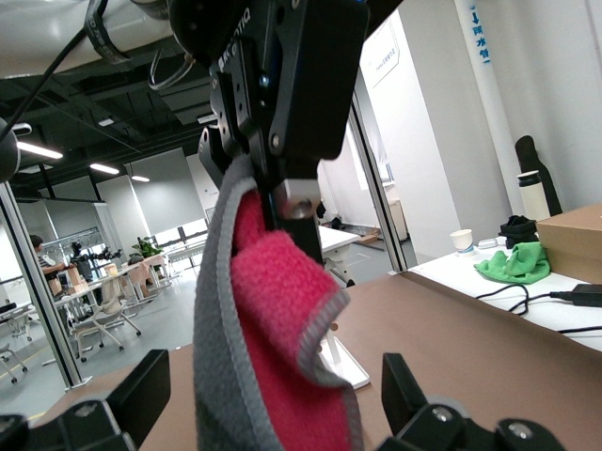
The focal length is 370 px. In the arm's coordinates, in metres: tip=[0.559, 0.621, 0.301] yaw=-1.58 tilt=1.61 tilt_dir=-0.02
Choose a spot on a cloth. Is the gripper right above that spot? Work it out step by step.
Cloth: at (266, 307)
Spot straight below the gripper: (279, 359)
Error right in the picture ~ 0.006 m, after correcting for the viewing angle (in raw pixels, the point is left of the landing spot)
Error up in the picture ~ -0.023 m, after correcting for the viewing angle (in raw pixels, the point is above the landing spot)
Picture right, in the arm's axes = (cos(yaw), sin(yaw)) = (cos(-1.58), sin(-1.58)) = (-0.009, -1.000)
Picture up, in the arm's axes = (-sin(yaw), cos(yaw)) = (1.000, -0.009)
Move = error right * picture right + error up * picture up = 0.006 * (-0.009, -1.000) + (-0.023) * (1.000, -0.009) = (-0.023, -0.006) m
New position = tip + move = (0.559, 0.621) + (-0.023, -0.006) = (0.536, 0.615) m
Length of the move = sqrt((-0.023)**2 + (-0.006)**2) = 0.024 m
Lined up (within 0.02 m)? 0.024 >= 0.02, so no
